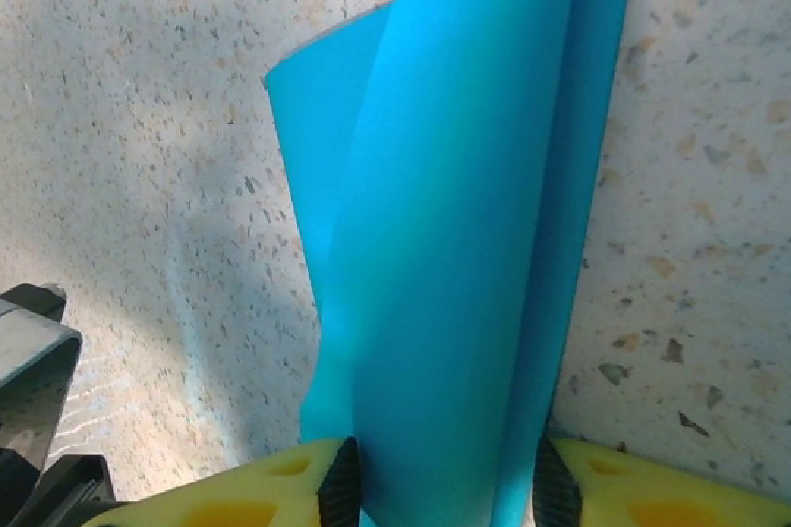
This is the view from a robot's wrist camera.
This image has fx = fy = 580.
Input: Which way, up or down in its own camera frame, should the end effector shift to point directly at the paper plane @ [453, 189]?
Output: up
